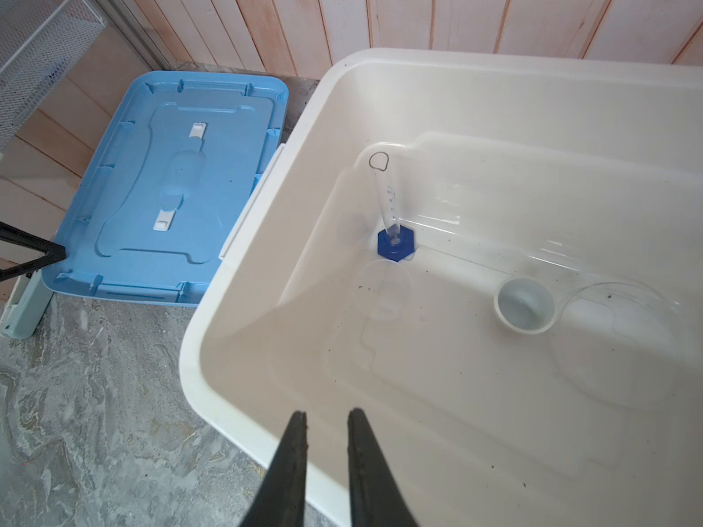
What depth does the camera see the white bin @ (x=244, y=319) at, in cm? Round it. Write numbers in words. Eighteen centimetres
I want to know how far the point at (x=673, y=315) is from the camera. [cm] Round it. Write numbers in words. Twenty-six centimetres
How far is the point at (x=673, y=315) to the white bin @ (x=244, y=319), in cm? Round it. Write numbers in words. Thirty-three centimetres
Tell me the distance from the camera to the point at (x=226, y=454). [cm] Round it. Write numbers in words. Thirty centimetres
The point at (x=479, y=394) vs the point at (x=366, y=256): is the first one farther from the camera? No
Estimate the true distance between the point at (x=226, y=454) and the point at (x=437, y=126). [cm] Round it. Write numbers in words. Thirty-five centimetres
